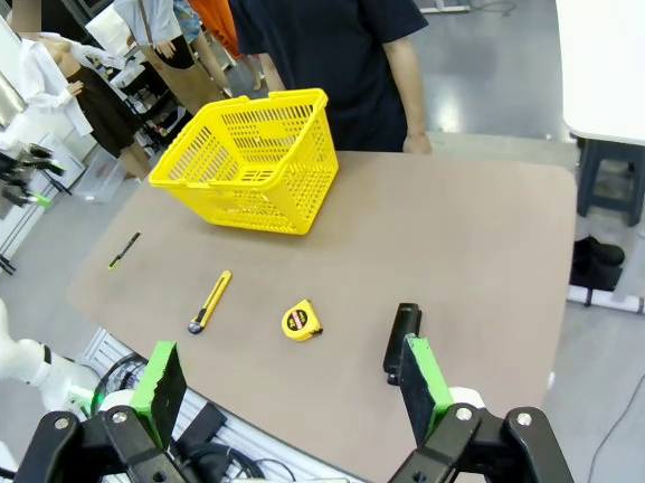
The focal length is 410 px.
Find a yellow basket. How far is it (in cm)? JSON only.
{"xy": [254, 164], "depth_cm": 100.6}
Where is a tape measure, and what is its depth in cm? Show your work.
Location: (301, 325)
Edges: (283, 330), (315, 314)
Span in pixels = sqrt((315 - 283)^2 + (330 - 314)^2) = 36 px
True span ≈ 6.0 cm
Distance from the camera = focal length * true span / span in pixels = 410 * 6.0 / 36 = 68.3 cm
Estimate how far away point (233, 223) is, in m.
0.876
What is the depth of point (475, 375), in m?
0.492
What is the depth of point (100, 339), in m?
1.100
